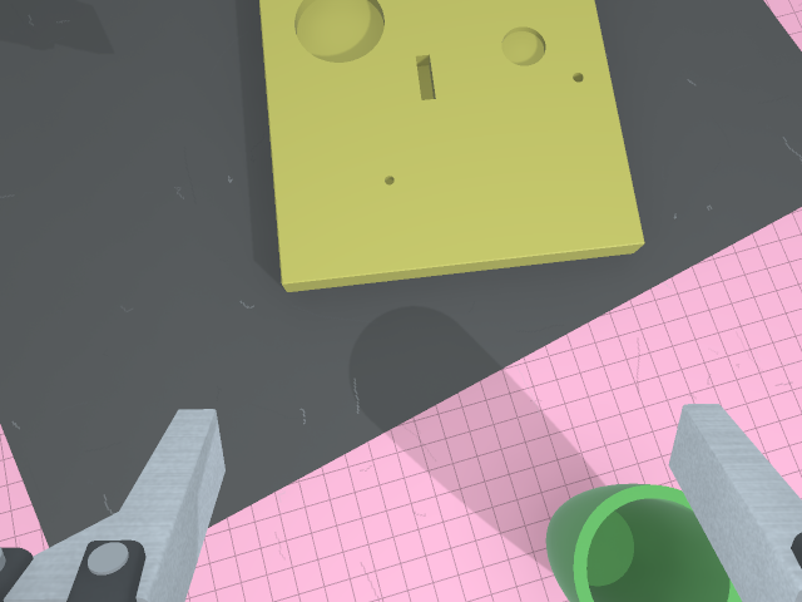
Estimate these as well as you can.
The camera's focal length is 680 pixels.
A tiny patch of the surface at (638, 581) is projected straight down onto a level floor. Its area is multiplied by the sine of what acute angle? 9 deg
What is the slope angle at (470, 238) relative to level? 0 deg
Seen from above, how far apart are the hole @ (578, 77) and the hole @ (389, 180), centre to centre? 10 centimetres
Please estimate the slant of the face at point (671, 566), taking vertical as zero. 6 deg
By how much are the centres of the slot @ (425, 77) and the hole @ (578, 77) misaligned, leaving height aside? 7 centimetres
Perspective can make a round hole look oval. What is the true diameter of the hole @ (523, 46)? 2 centimetres
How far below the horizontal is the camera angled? 77 deg
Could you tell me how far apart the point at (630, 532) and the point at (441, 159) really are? 17 centimetres
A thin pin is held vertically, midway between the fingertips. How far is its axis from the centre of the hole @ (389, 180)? 11 centimetres
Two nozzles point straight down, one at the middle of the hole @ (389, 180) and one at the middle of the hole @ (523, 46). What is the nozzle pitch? 9 centimetres
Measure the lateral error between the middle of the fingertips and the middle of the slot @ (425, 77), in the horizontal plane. 16 centimetres
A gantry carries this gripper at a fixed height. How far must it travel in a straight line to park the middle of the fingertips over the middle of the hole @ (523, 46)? 18 centimetres
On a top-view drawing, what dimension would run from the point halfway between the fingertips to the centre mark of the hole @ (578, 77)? 17 centimetres
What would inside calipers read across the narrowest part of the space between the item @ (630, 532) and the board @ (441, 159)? 9 centimetres
